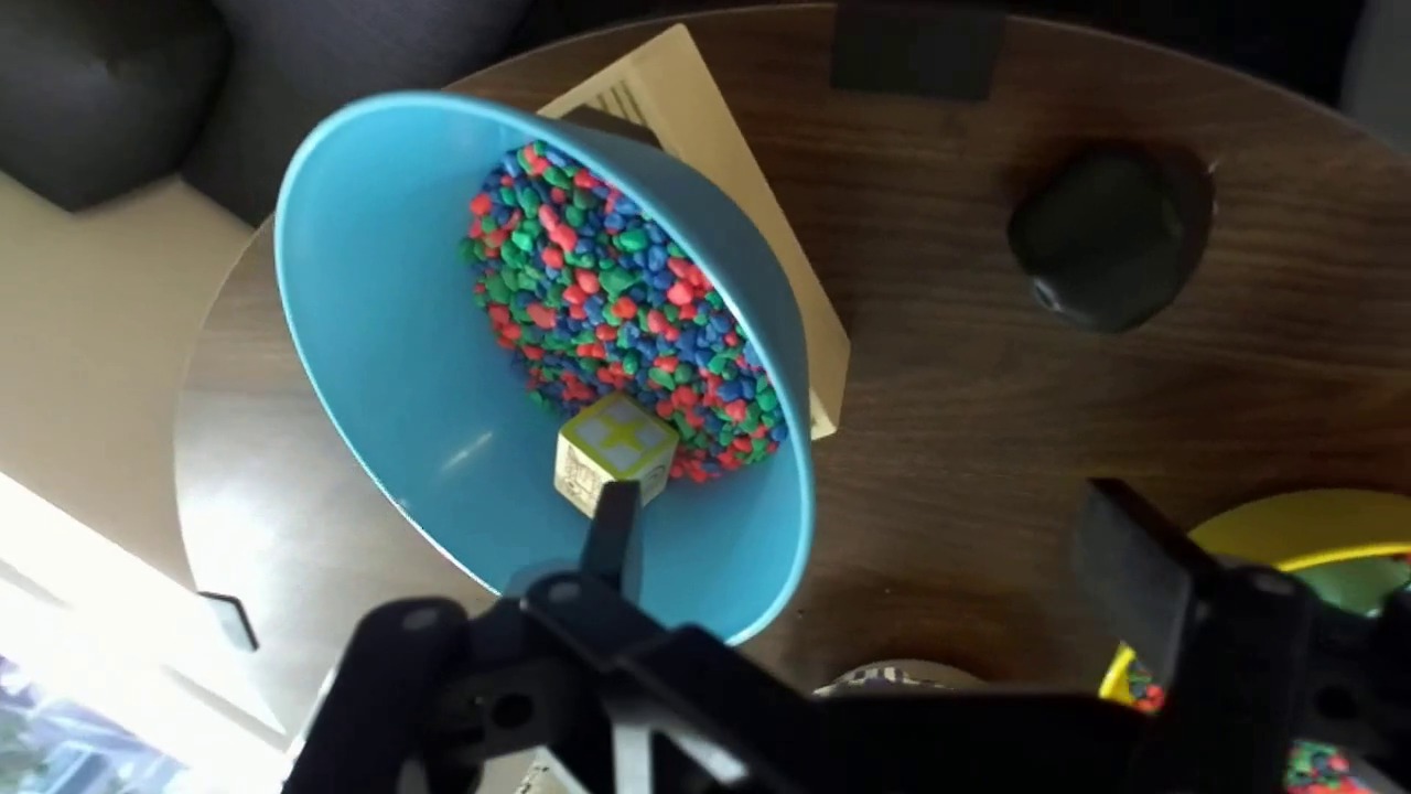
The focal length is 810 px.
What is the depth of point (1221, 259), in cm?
27.1
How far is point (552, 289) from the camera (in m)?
0.25
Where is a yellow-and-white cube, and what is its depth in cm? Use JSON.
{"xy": [623, 436], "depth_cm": 26.4}
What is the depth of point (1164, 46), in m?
0.25
